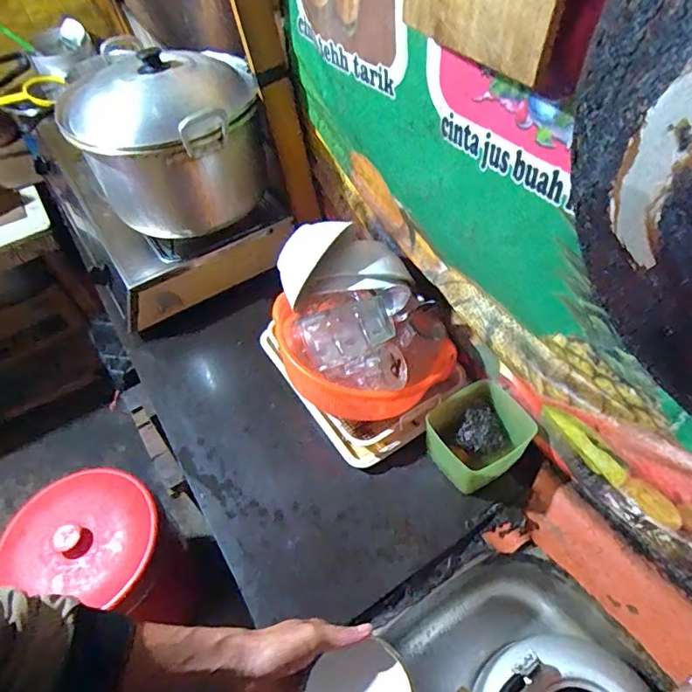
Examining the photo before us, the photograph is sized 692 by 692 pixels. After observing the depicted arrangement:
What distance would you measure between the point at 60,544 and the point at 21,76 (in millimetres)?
1320

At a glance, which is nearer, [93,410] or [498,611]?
[498,611]

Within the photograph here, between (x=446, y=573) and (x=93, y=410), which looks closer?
(x=446, y=573)

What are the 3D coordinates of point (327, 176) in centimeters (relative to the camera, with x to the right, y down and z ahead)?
(-3.4, -30.6, 89.4)

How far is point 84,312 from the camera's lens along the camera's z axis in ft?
5.551

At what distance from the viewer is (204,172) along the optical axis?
2.529 ft

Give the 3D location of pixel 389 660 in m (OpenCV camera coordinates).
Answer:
(0.044, 0.318, 0.500)

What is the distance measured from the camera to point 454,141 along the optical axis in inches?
19.50

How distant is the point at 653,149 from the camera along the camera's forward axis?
18.7cm

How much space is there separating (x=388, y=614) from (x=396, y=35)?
0.658 m

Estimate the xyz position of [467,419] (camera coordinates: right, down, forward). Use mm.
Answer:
(176, 107, 715)

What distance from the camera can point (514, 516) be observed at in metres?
0.700

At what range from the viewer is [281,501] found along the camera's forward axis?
0.723 m

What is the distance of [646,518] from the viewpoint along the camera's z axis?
588 mm

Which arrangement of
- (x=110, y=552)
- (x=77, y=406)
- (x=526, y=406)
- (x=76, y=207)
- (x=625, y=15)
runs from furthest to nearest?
(x=77, y=406) > (x=76, y=207) > (x=110, y=552) > (x=526, y=406) > (x=625, y=15)

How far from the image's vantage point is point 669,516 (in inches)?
21.98

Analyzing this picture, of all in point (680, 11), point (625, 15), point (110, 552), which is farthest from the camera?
point (110, 552)

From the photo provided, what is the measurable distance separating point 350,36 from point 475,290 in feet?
1.102

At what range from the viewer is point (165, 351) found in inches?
36.97

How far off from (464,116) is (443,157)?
65mm

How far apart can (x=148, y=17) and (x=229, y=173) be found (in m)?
0.987

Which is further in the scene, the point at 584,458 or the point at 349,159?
the point at 349,159

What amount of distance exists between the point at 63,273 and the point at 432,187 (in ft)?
3.692
